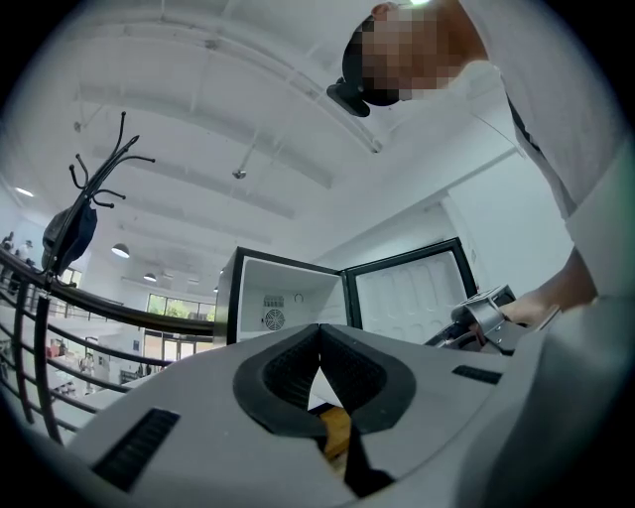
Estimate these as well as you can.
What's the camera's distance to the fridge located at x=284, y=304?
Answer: Roughly 0.682m.
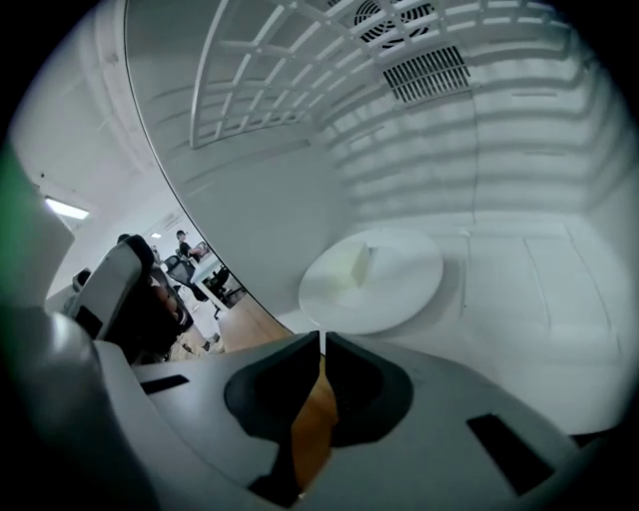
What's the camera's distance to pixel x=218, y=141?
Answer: Roughly 0.122m.
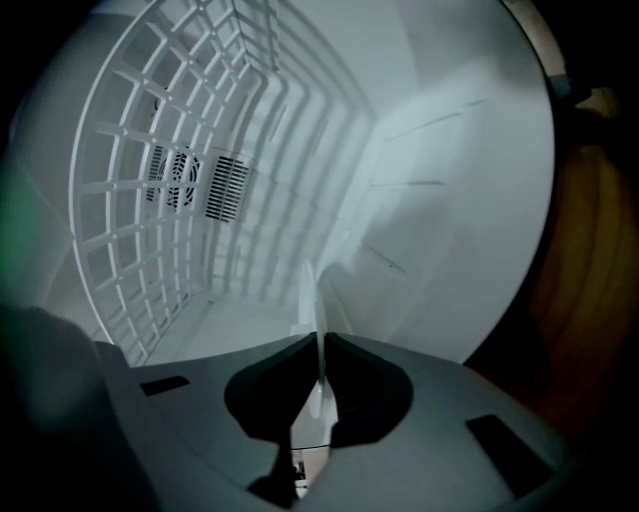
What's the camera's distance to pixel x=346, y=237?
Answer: Roughly 0.186m.
